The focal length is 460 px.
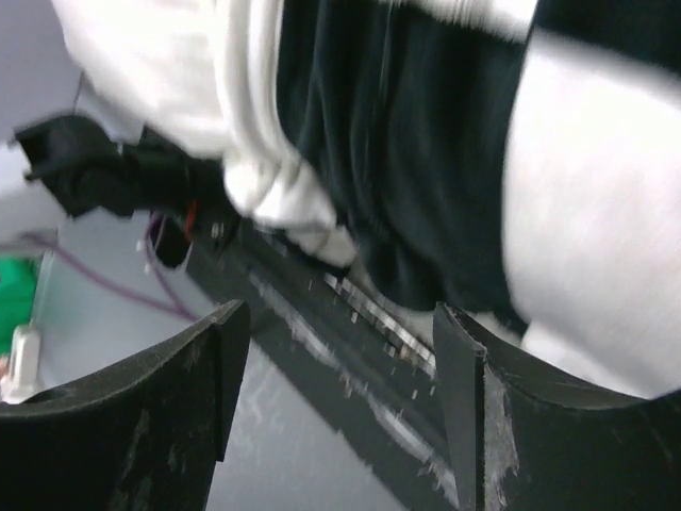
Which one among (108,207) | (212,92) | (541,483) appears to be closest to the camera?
(541,483)

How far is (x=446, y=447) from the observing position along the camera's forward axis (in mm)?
336

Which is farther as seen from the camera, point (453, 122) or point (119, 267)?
point (119, 267)

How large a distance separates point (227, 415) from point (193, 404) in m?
0.029

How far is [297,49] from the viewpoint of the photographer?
16.3cm

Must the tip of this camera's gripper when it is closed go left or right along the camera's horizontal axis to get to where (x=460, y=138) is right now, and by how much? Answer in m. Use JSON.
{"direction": "right", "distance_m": 0.036}

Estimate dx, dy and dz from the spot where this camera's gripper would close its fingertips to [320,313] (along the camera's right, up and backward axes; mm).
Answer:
(-18, -33, -258)

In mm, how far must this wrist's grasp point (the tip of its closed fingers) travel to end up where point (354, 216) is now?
80

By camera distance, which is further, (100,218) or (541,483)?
(100,218)

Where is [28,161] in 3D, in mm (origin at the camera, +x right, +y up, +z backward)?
(-258, 78, -388)

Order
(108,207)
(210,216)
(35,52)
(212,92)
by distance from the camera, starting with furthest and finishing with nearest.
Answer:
1. (35,52)
2. (210,216)
3. (108,207)
4. (212,92)

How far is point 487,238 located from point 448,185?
0.022m

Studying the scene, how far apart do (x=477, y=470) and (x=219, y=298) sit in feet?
1.405

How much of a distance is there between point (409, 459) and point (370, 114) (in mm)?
290

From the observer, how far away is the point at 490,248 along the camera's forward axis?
0.506ft

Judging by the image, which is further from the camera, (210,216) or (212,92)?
(210,216)

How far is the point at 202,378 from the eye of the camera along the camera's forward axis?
105 millimetres

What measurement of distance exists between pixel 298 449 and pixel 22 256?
0.599 m

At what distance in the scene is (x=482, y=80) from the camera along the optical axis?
0.125 meters

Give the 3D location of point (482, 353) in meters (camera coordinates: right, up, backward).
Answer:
(0.029, -0.020, -0.093)

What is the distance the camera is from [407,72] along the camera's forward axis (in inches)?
5.47

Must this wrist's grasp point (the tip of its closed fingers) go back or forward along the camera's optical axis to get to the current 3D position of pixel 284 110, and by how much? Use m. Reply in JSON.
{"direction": "forward", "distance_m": 0.040}

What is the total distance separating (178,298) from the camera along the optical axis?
1.770ft

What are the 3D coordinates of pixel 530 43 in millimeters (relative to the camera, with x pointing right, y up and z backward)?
(46, 52, -110)

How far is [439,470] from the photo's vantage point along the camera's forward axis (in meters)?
0.339

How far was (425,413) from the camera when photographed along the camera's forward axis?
34.8 cm

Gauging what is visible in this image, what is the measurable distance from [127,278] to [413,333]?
42.4cm
